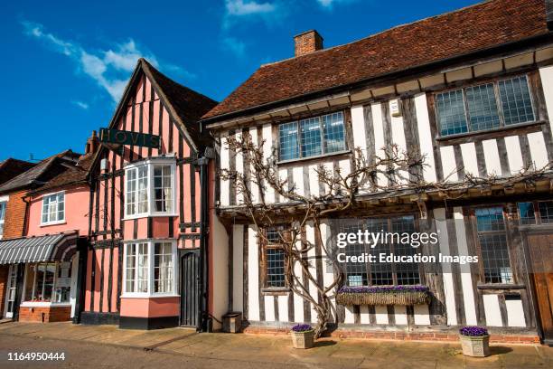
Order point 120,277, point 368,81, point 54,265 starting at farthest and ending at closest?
1. point 54,265
2. point 120,277
3. point 368,81

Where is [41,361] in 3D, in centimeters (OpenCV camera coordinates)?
(-526, 395, 893)

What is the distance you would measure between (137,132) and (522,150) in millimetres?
11158

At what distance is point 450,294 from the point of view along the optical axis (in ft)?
29.8

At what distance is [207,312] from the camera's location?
37.3 feet

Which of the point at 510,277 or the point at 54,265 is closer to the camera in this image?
the point at 510,277

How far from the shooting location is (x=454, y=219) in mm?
9312

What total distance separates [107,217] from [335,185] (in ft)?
28.4

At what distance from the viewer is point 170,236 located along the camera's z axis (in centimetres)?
1253

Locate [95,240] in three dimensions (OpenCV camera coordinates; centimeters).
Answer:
(-661, 203, 1459)

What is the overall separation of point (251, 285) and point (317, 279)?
2.05 meters

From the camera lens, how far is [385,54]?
11.3 m

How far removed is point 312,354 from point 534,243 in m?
5.33

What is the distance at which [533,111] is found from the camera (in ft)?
28.5

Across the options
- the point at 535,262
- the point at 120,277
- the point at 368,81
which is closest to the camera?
the point at 535,262

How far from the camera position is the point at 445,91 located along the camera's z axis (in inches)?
379

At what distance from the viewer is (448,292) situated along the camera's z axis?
29.8 feet

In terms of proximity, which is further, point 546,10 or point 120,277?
point 120,277

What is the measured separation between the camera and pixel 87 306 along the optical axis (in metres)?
14.1

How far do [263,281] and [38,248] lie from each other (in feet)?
30.3

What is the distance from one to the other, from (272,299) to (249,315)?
2.83ft

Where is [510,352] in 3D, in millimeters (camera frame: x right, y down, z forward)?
(4585, 3277, 7816)

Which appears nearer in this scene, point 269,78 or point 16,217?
point 269,78
